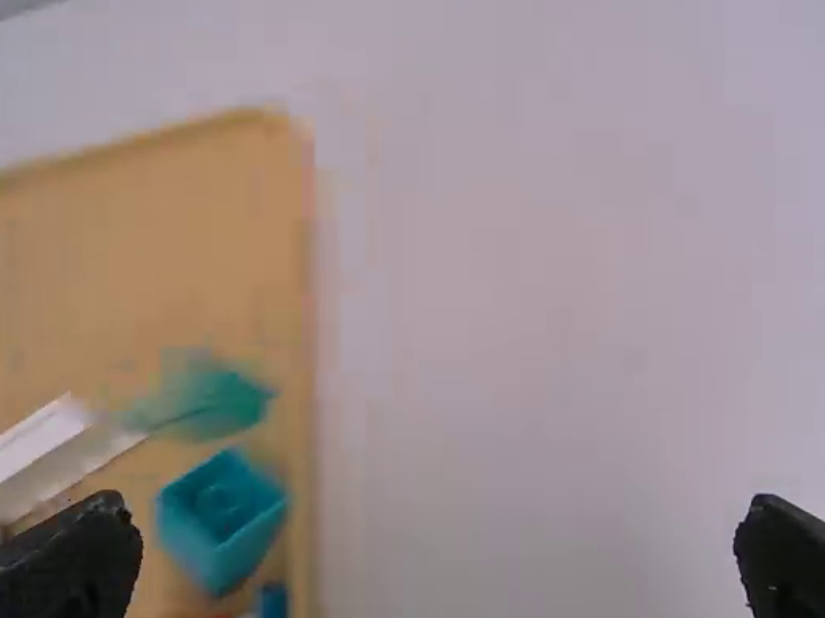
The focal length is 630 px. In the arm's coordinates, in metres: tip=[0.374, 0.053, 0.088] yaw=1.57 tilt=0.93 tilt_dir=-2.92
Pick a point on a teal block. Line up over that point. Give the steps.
Teal block: pixel (223, 520)
Spot straight below the gripper: (540, 562)
Error right in the image ≈ -0.099 m
Error up in the image ≈ 0.013 m
Image right, in the arm's axes = (cos(yaw), sin(yaw)) = (cos(1.57), sin(1.57)) = (0.001, 1.000)
Image up, in the arm's axes = (-sin(yaw), cos(yaw)) = (-1.000, 0.001)
Move = error right · image right + error up · image up = -0.099 · (0.001, 1.000) + 0.013 · (-1.000, 0.001) = (-0.013, -0.099) m
Target = tip + move = (0.374, 0.053) + (-0.013, -0.099) = (0.361, -0.046) m
Distance to move = √((-0.013)² + (-0.099)²) = 0.100 m
Lined up already (within 0.02 m)? 0.100 ≥ 0.02, so no
